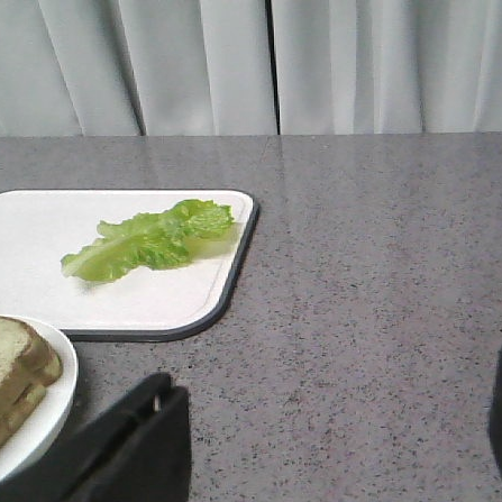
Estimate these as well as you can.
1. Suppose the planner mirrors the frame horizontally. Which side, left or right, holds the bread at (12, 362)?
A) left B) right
B
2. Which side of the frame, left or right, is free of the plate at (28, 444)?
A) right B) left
A
